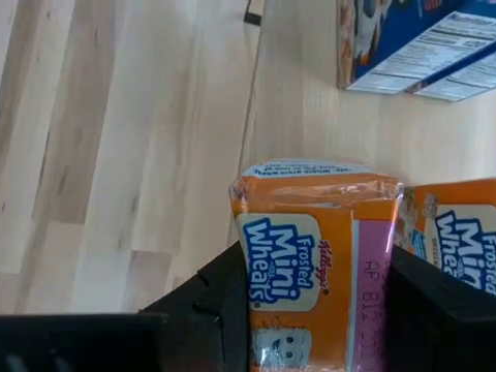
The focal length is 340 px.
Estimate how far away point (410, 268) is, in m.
0.077
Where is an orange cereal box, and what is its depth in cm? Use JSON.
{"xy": [314, 207], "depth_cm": 7.4}
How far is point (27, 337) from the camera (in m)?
0.035
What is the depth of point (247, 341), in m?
0.077
